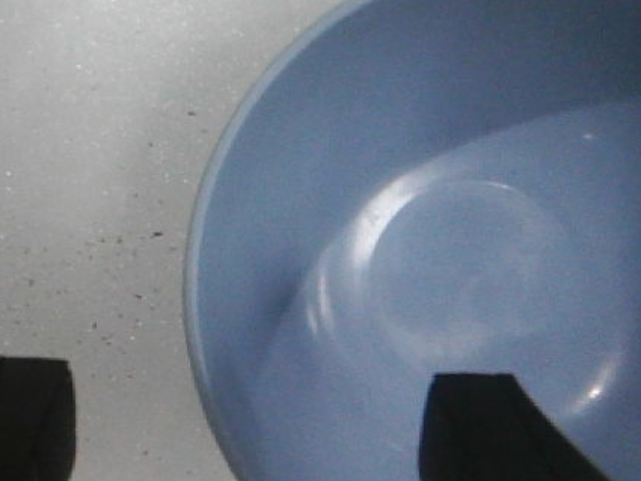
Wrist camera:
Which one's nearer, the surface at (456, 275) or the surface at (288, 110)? surface at (288, 110)
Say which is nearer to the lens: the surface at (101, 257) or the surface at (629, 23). surface at (629, 23)
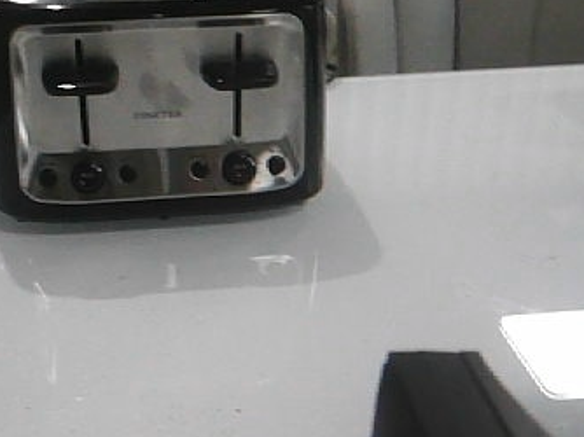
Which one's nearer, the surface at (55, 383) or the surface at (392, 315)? surface at (55, 383)
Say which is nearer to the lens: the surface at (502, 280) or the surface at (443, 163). surface at (502, 280)
